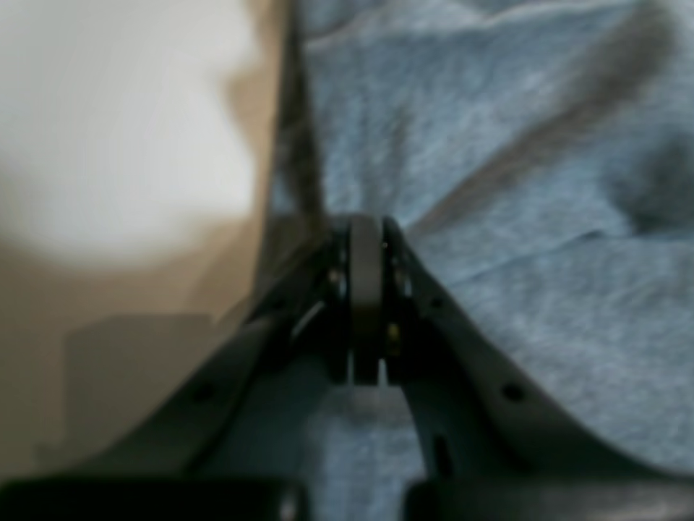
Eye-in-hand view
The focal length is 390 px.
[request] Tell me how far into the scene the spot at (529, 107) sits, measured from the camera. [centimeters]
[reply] approx. 12.5 centimeters
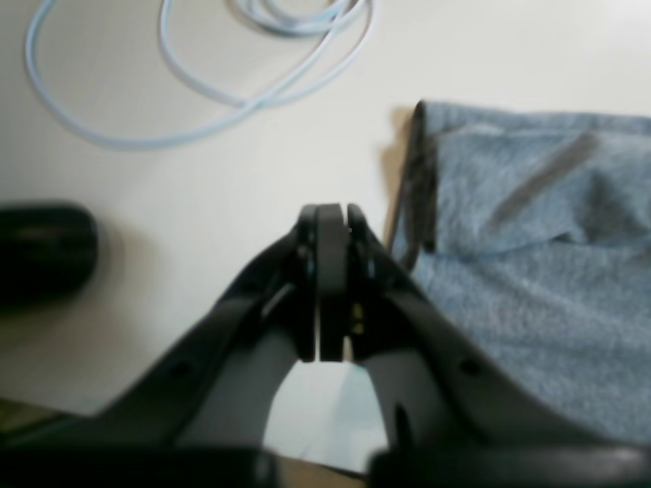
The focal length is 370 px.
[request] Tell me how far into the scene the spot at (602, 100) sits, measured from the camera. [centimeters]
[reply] approx. 23.9 centimeters
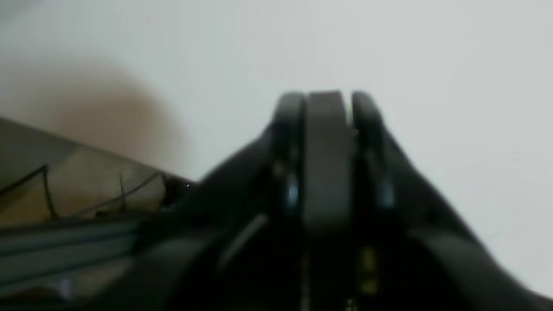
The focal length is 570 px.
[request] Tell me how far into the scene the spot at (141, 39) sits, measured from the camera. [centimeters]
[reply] approx. 21.1 centimeters
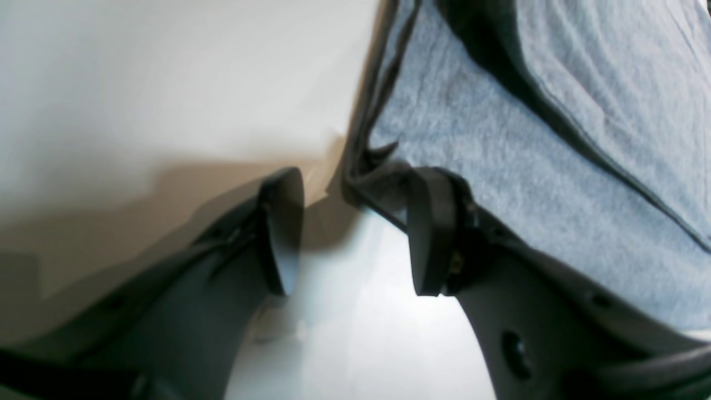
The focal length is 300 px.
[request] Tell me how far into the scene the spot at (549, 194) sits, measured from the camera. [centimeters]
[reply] approx. 16.3 centimeters
